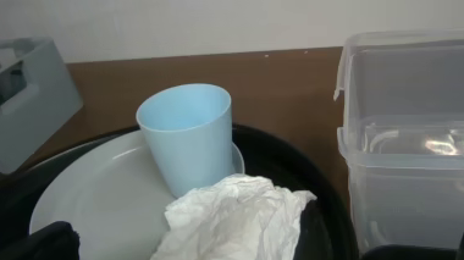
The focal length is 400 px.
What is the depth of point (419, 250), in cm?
22.8
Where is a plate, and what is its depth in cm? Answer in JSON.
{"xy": [106, 195], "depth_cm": 37.5}
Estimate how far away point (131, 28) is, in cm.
66.3
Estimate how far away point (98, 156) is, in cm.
40.6
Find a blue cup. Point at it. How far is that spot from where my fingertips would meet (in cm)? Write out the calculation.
Where the fingertips would meet: pixel (264, 244), depth ~ 9.5 cm
Blue cup: pixel (183, 116), depth ~ 34.6 cm
Ahead = object depth - fingertip depth = 34.6 - 9.5 = 25.1 cm
Right of the fingertips ~ -7.1 cm
Down from the fingertips ~ -1.9 cm
Total distance = sqrt(ahead**2 + right**2 + down**2) = sqrt(25.1**2 + (-7.1)**2 + (-1.9)**2) = 26.2 cm
